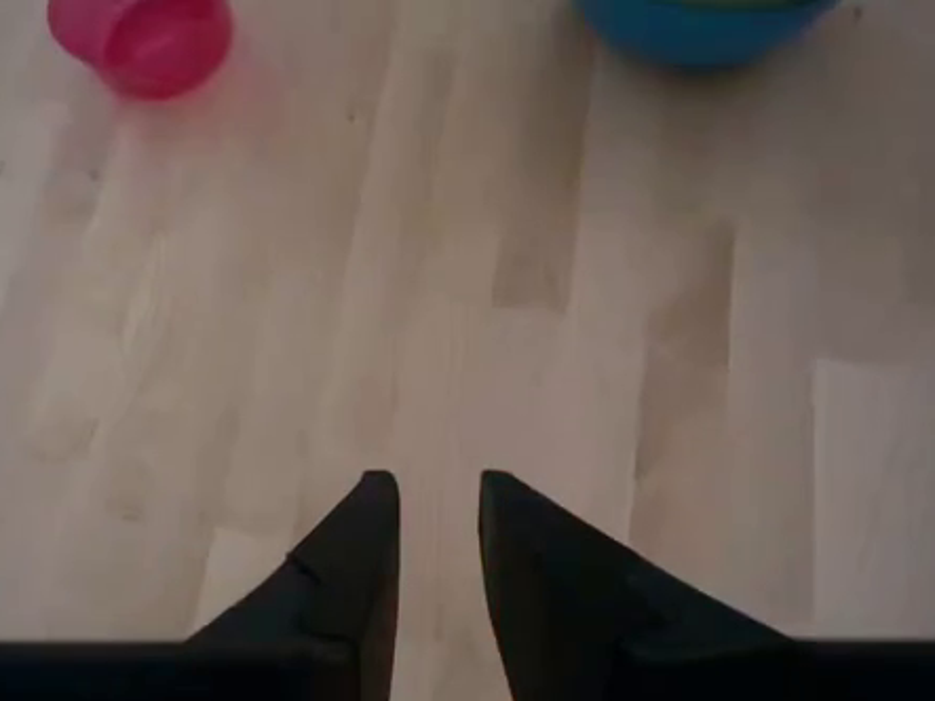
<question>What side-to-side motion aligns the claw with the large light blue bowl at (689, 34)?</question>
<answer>Right 0.151 m</answer>
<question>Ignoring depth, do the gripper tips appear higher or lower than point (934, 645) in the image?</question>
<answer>Higher</answer>
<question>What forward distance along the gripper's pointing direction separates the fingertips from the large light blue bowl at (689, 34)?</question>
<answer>0.306 m</answer>
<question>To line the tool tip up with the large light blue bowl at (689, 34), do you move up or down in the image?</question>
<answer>Up</answer>
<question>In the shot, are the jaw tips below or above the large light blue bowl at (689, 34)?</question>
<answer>Below</answer>
